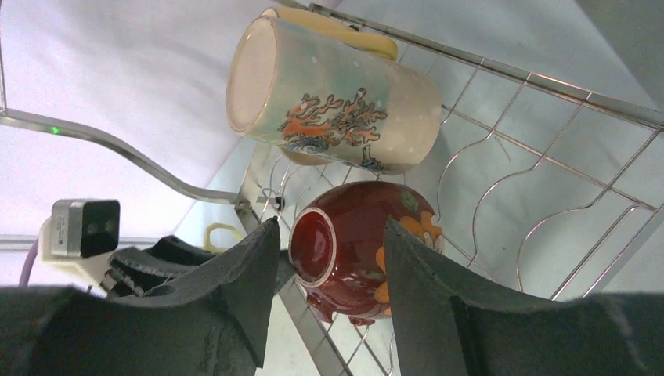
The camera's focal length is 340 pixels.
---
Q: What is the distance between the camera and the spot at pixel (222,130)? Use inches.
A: From the viewpoint of this photo, the spot at pixel (222,130) is 25.4 inches away.
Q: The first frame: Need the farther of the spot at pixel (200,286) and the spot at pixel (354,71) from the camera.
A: Of the spot at pixel (200,286) and the spot at pixel (354,71), the camera is farther from the spot at pixel (354,71).
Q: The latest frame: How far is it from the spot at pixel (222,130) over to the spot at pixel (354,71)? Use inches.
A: The real-world distance between the spot at pixel (222,130) and the spot at pixel (354,71) is approximately 19.2 inches.
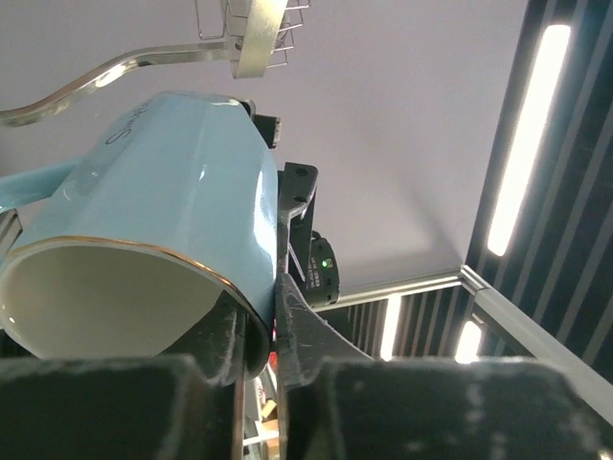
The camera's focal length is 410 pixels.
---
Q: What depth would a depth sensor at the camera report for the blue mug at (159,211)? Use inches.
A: Looking through the camera, the blue mug at (159,211) is about 4.1 inches away.
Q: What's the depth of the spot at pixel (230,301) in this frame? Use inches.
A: The range from the camera to the spot at pixel (230,301) is 4.3 inches.
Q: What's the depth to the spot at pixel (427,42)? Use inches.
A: The range from the camera to the spot at pixel (427,42) is 30.0 inches.
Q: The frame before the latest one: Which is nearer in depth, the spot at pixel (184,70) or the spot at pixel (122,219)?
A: Of the spot at pixel (122,219) and the spot at pixel (184,70), the one nearer the lens is the spot at pixel (184,70).
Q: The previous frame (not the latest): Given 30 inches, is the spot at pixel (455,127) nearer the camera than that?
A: yes
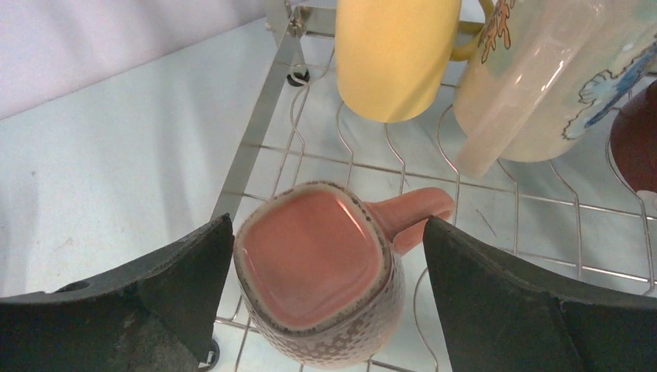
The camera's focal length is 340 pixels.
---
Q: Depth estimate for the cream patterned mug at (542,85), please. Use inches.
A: In camera coordinates, the cream patterned mug at (542,85) has a depth of 6.0 inches.
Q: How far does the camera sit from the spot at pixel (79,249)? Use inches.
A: The spot at pixel (79,249) has a depth from the camera of 11.2 inches.
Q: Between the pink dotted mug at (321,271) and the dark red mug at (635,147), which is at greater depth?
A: Comparing the pink dotted mug at (321,271) with the dark red mug at (635,147), the object at greater depth is the dark red mug.
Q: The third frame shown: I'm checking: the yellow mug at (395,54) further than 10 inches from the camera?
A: no
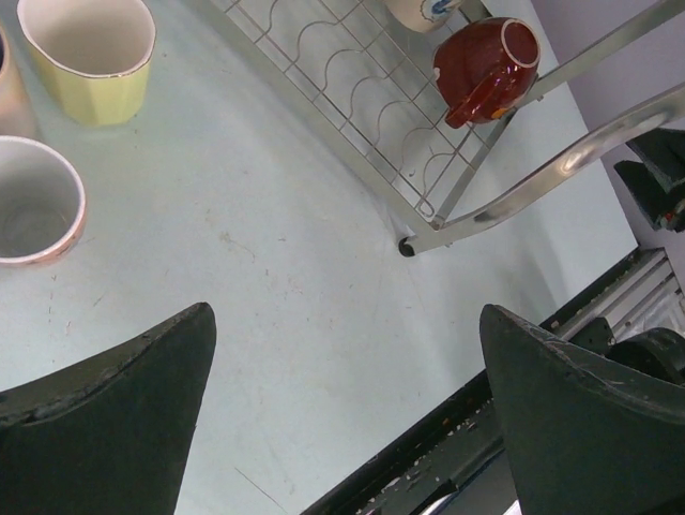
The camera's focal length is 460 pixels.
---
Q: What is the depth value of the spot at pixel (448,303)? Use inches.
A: The distance between the camera and the spot at pixel (448,303) comes out to 21.7 inches.
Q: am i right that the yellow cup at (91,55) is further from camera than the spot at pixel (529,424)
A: yes
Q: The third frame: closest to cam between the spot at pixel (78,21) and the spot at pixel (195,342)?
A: Between the spot at pixel (78,21) and the spot at pixel (195,342), the one more in the foreground is the spot at pixel (195,342).
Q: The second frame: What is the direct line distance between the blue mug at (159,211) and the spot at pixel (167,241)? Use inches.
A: The blue mug at (159,211) and the spot at pixel (167,241) are 0.4 inches apart.
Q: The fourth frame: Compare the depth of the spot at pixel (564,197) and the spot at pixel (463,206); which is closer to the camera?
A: Between the spot at pixel (463,206) and the spot at pixel (564,197), the nearer to the camera turns out to be the spot at pixel (463,206).
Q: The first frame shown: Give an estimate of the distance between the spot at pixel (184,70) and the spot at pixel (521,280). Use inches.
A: The actual distance between the spot at pixel (184,70) and the spot at pixel (521,280) is close to 20.3 inches.
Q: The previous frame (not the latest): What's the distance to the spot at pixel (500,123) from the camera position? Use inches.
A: Along the camera's viewing axis, the spot at pixel (500,123) is 6.5 inches out.
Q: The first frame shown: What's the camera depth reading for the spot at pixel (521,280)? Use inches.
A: Relative to the camera, the spot at pixel (521,280) sits at a depth of 9.8 inches.
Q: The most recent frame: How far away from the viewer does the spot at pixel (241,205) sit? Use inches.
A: The spot at pixel (241,205) sits 18.1 inches from the camera.
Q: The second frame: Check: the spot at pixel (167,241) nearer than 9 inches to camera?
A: yes
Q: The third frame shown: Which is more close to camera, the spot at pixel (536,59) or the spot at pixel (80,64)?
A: Of the spot at pixel (536,59) and the spot at pixel (80,64), the camera is closer to the spot at pixel (536,59).
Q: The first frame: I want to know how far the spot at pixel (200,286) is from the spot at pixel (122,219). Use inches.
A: The spot at pixel (122,219) lies at a distance from the spot at pixel (200,286) of about 35.2 inches.
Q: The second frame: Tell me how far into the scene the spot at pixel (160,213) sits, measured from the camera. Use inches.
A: From the lens, the spot at pixel (160,213) is about 4.1 inches away.
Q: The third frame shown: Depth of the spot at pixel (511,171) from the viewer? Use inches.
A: In camera coordinates, the spot at pixel (511,171) has a depth of 10.9 inches.
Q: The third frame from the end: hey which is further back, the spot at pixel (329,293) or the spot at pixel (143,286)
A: For the spot at pixel (329,293) versus the spot at pixel (143,286), the deeper object is the spot at pixel (329,293).
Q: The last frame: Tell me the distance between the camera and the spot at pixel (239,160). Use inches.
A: The estimated depth of the spot at pixel (239,160) from the camera is 18.3 inches.
